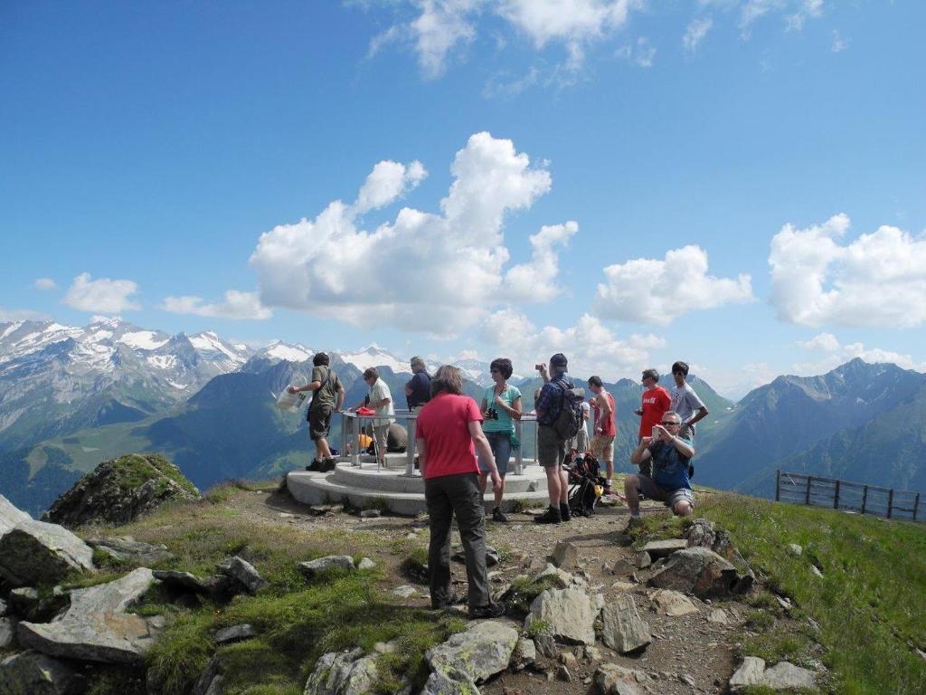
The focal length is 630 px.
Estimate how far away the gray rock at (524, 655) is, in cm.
600.0
